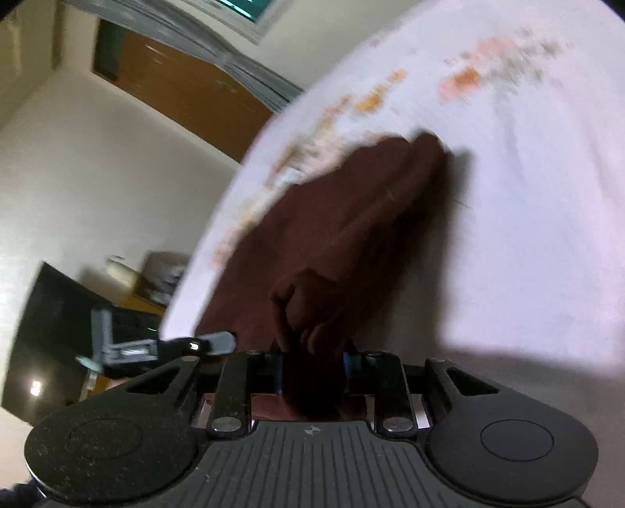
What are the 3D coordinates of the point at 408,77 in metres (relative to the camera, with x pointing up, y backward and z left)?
(0.282, -0.345, -0.140)

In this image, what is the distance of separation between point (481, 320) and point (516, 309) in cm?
2.1

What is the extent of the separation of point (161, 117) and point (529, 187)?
117.11 inches

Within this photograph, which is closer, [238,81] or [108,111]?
[238,81]

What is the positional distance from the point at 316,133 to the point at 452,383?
57.3cm

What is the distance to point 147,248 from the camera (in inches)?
86.91

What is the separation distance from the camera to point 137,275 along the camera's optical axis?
2.09 metres

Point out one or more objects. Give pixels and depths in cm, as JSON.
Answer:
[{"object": "bedsheet", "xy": [527, 235], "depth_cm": 13.0}]

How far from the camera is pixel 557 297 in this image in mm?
104

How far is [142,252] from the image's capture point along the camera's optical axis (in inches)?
85.85

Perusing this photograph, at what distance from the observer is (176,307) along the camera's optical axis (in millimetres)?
872

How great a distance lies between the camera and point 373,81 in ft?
1.47

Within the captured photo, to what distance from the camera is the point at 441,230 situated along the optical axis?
0.18 metres

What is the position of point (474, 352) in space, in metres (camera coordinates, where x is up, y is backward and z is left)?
(-0.042, -0.129, -0.083)

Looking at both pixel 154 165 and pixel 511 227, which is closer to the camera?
pixel 511 227

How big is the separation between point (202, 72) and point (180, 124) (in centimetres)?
70.4

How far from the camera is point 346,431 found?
0.185 feet

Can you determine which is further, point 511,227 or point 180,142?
point 180,142
